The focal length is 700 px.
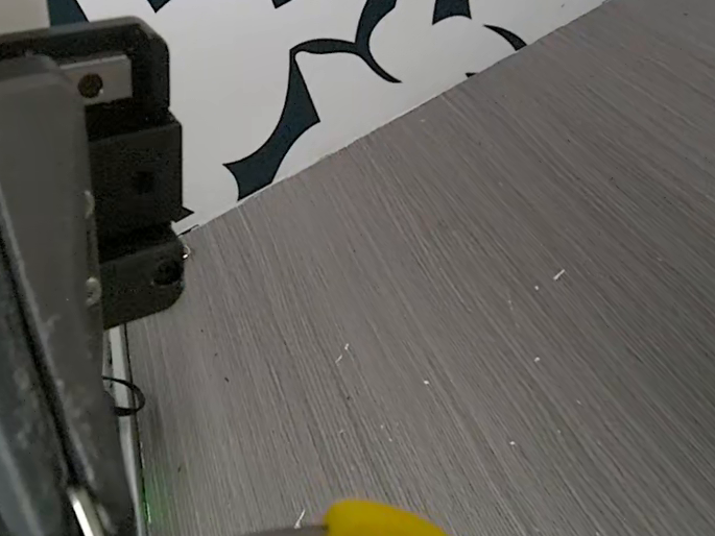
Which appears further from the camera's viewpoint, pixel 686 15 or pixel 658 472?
pixel 686 15

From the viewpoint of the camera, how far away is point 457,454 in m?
0.47

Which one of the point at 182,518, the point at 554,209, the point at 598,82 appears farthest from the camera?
the point at 598,82

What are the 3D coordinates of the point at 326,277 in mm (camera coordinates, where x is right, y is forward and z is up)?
(-31, 598, -6)

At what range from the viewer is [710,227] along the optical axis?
52.0cm

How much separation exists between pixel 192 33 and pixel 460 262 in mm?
323

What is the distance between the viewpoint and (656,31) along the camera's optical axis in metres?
0.66

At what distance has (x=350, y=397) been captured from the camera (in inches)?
20.39

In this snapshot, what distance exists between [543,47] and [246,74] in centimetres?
29.1

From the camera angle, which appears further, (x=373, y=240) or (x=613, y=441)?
(x=373, y=240)

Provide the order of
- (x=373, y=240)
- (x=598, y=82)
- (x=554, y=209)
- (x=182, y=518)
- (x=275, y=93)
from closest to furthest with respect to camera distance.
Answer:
(x=182, y=518) → (x=554, y=209) → (x=373, y=240) → (x=598, y=82) → (x=275, y=93)

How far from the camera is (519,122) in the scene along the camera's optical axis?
64.3 centimetres

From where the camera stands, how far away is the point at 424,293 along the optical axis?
55.7cm

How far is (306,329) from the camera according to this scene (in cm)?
57.0

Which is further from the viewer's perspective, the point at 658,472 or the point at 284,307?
the point at 284,307

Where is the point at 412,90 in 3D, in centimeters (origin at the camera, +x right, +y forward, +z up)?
(5.5, 77.8, 18.5)

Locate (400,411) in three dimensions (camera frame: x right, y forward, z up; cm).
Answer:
(2.4, 50.0, -8.8)

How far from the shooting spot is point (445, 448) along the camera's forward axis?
475 mm

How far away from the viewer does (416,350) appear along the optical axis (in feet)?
1.73

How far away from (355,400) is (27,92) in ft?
1.35

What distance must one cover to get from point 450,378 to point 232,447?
0.16 m

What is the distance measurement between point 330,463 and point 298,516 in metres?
0.04

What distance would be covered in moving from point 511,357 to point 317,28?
14.40 inches
